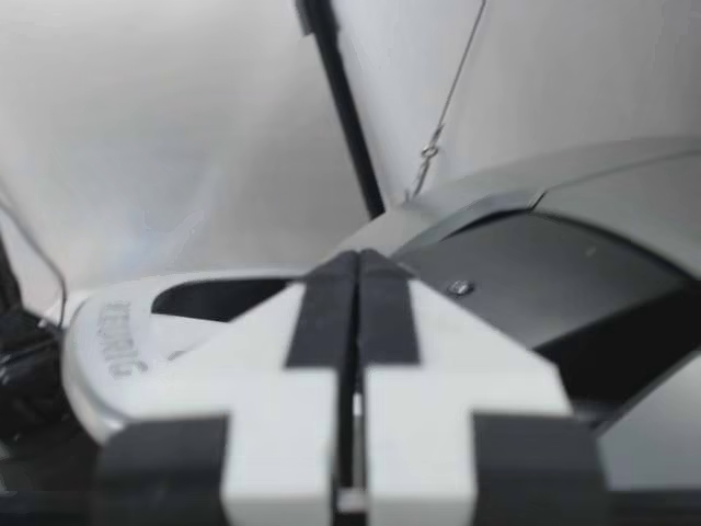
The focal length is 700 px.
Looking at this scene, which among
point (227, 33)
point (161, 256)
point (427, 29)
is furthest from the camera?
point (161, 256)

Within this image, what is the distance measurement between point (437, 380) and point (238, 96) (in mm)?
747

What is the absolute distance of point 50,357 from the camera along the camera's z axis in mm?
588

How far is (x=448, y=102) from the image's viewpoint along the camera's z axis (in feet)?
1.87

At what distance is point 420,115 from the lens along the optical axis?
2.072ft

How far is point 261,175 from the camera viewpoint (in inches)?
33.34

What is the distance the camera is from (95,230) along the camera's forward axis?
0.92m

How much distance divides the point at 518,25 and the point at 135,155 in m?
0.53

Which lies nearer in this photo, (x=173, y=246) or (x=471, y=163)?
(x=471, y=163)

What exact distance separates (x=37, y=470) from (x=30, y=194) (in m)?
0.44

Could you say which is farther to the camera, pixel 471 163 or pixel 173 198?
pixel 173 198

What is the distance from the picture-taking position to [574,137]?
1.482 feet

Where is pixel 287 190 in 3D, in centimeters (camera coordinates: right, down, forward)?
(-7.3, -10.2, 85.9)

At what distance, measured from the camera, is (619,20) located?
37.3cm

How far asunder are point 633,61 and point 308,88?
44.6 cm

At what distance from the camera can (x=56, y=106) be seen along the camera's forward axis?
79.7 centimetres

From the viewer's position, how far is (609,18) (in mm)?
377

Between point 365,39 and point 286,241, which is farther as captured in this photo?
point 286,241

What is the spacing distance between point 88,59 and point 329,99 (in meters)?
0.26

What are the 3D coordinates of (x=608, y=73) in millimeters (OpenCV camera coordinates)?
(149, -114, 397)

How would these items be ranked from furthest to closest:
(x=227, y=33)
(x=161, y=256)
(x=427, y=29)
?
(x=161, y=256) > (x=227, y=33) > (x=427, y=29)

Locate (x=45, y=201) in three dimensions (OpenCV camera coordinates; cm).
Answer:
(-39.1, -9.4, 90.3)

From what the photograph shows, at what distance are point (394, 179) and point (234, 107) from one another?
20.0 centimetres
